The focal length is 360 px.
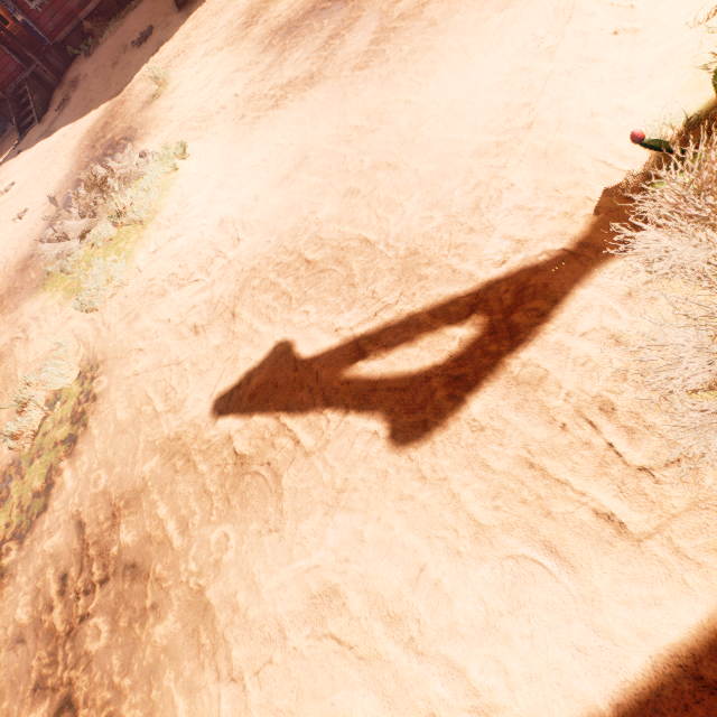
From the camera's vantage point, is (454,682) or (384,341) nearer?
(454,682)

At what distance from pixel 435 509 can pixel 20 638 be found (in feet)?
9.57

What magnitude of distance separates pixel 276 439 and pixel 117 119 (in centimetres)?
865

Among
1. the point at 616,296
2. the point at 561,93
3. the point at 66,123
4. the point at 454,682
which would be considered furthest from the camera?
the point at 66,123

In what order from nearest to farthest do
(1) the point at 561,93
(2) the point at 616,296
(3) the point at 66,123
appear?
(2) the point at 616,296, (1) the point at 561,93, (3) the point at 66,123

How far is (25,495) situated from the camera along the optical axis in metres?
3.02

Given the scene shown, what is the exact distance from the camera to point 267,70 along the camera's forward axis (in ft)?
15.4

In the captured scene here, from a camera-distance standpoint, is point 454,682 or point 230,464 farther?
point 230,464

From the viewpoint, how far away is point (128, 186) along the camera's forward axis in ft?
15.2

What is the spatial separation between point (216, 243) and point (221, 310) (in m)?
0.86

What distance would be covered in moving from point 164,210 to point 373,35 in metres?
2.97

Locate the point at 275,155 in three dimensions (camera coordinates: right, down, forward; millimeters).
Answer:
(-836, -2036, 3590)

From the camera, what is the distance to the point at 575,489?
4.34ft

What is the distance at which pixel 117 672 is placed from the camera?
1896 mm

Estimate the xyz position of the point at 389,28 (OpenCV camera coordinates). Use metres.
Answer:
(0.31, -3.32, 3.60)

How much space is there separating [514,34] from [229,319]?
3.03m

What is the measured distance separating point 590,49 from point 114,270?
472 cm

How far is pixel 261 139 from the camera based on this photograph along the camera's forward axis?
386cm

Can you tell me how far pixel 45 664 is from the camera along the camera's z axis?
84.4 inches

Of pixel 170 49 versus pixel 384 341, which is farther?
pixel 170 49

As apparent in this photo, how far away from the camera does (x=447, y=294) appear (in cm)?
196

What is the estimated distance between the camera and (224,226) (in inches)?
135

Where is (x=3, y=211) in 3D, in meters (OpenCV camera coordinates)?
(-8.40, -3.49, 8.49)
